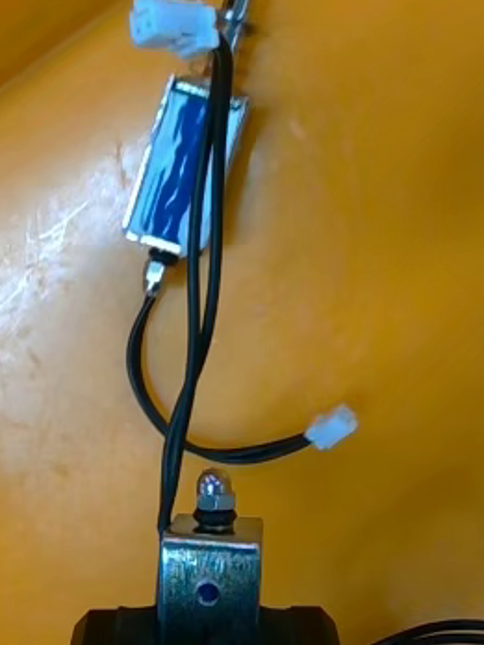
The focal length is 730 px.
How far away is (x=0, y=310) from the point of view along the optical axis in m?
0.154

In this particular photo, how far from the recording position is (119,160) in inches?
5.75

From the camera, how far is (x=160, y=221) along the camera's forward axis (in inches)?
5.21

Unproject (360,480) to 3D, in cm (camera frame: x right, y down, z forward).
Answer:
(2.4, 3.2, 15.1)

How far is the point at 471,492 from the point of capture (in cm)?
14.9

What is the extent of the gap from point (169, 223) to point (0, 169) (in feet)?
0.142

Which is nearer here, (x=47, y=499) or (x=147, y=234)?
(x=147, y=234)

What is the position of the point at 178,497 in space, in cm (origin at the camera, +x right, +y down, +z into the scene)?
(-1.3, 3.7, 15.5)

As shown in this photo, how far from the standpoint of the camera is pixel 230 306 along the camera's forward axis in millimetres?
148

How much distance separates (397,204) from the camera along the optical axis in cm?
14.1

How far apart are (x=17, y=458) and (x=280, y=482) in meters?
0.057

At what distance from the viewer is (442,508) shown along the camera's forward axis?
150mm

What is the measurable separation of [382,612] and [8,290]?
0.103 m

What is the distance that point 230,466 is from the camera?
153mm

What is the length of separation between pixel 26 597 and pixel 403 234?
11.4cm

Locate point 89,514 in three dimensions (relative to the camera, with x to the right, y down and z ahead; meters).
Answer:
(-0.033, 0.041, 0.159)

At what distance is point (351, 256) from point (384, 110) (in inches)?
1.13

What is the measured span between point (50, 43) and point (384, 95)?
0.067m

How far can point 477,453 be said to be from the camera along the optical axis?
0.483ft
